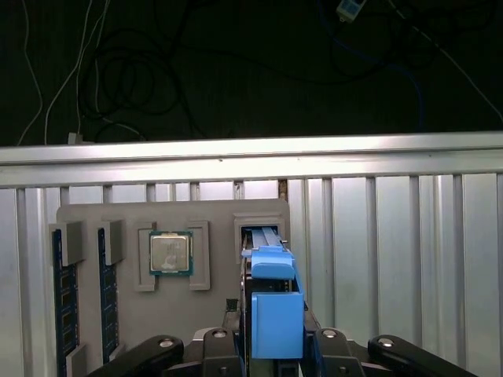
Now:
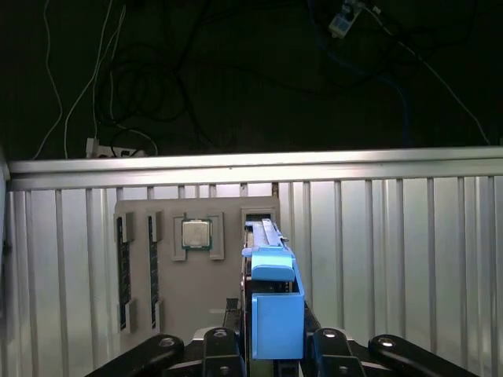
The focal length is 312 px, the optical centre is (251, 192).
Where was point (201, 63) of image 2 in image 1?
[195, 50]
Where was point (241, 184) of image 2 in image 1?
[235, 181]
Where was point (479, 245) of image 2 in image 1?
out of view
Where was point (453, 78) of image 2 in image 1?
[473, 67]
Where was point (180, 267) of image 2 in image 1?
[148, 300]
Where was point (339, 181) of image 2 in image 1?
[372, 177]
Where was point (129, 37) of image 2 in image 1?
[116, 21]
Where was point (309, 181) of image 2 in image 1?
[330, 178]
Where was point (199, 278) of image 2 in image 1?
[175, 315]
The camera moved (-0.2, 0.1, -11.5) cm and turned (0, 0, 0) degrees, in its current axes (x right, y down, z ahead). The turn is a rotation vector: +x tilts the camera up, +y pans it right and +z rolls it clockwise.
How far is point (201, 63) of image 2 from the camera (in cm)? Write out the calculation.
In image 1: (195, 50)
Lens distortion: small
Corrected for the turn = (195, 50) rotated by (0, 0, 0) degrees = (195, 50)
Shift in y = 50 - 63 = -13 px
Pixels from centre = 50 - 192 = -142 px
Depth = (focal length · move down - pixels from centre · move ahead) / shift = (312 · 0.1 - (-142) · (-11.5)) / (-13) = (31.2 - 1633) / (-13) = -1601.8 / (-13) = 123.2 cm
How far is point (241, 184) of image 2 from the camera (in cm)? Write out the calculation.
In image 1: (235, 181)
Lens distortion: small
Corrected for the turn = (235, 181) rotated by (0, 0, 0) degrees = (235, 181)
Shift in x = 235 - 241 = -6 px, too small to triangulate
Depth ≈ 39.9 cm
